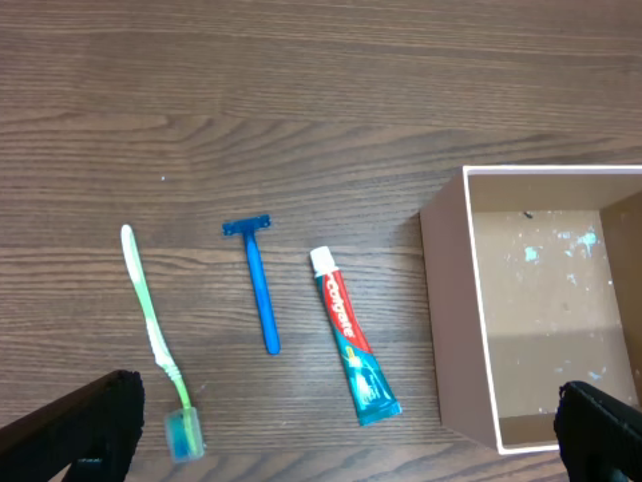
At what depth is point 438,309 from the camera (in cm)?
34.8

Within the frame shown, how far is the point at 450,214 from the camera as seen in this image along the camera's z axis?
0.319 m

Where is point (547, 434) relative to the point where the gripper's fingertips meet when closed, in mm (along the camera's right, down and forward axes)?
(147, 96, 185)

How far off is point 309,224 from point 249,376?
136mm

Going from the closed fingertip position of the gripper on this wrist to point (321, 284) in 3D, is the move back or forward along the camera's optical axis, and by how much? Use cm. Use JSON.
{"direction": "forward", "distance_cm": 25.7}

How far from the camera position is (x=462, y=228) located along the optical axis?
0.296 m

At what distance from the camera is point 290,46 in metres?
0.427

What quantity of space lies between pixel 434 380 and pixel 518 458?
94 millimetres

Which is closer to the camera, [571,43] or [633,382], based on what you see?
[633,382]

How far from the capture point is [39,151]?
0.381 metres

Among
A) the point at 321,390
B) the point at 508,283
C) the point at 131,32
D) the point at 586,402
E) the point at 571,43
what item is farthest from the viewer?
the point at 571,43

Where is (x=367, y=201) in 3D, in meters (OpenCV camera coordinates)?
(0.042, -0.036, 0.393)

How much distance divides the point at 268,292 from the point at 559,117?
1.127ft

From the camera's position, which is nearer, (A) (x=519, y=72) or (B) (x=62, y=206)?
(B) (x=62, y=206)

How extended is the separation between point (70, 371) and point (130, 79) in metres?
0.255

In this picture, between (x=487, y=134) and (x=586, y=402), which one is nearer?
(x=586, y=402)

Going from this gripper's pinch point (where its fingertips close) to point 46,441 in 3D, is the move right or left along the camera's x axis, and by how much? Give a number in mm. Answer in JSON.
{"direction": "left", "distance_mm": 47}

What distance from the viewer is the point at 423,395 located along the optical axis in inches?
13.97

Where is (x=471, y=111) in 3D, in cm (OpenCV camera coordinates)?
(15.1, -12.9, 42.5)

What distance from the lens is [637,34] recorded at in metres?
0.468

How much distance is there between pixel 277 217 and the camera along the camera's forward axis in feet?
1.256

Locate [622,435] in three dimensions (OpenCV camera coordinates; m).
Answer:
(0.051, 0.033, 0.069)

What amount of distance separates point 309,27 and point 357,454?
39.5 centimetres

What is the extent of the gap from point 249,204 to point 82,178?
0.141 meters

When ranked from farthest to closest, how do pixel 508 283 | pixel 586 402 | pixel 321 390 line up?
pixel 508 283 → pixel 321 390 → pixel 586 402

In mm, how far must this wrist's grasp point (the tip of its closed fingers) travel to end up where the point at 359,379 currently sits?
259

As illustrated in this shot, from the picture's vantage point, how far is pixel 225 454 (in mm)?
334
